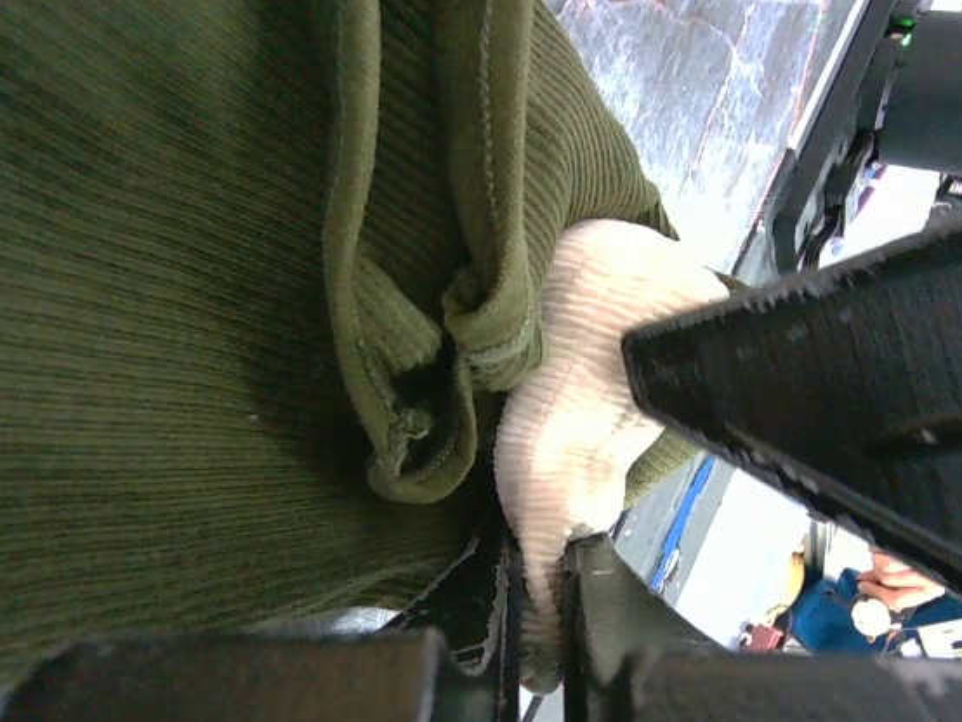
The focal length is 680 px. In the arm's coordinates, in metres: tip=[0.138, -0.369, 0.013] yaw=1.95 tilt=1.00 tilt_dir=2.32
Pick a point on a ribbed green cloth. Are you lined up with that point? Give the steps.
Ribbed green cloth: pixel (276, 214)
Going straight down, the gripper lands at: (543, 501)
Error right in the picture ≈ -0.048 m
Error up in the picture ≈ 0.074 m
Picture right, in the arm's axes = (cos(yaw), sin(yaw)) = (cos(1.95), sin(1.95)) = (-0.370, 0.929)
Picture up, in the arm's axes = (-sin(yaw), cos(yaw)) = (-0.929, -0.370)
Move = error right × picture right + error up × picture up = -0.048 × (-0.370, 0.929) + 0.074 × (-0.929, -0.370) = (-0.051, -0.072) m
Target = tip + move = (0.138, -0.369) + (-0.051, -0.072) = (0.087, -0.441) m
Distance to move = √((-0.051)² + (-0.072)²) = 0.088 m
Lined up (within 0.02 m)? 0.088 ≥ 0.02, so no
